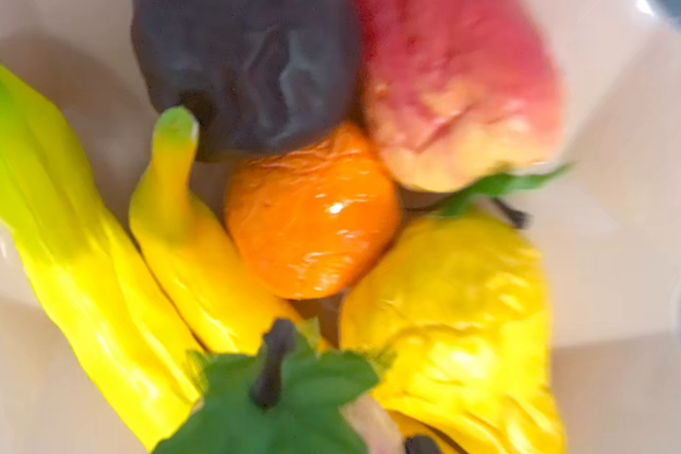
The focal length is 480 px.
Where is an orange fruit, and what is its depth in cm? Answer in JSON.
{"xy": [311, 217], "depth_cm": 14.6}
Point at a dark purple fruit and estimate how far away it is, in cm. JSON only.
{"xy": [243, 40], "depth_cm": 11.4}
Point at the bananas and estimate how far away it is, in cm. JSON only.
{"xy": [51, 232], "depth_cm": 13.2}
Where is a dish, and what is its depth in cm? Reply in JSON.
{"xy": [670, 127], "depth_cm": 14.1}
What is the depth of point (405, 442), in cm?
8.2
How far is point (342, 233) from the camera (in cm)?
14.8
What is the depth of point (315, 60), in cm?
12.0
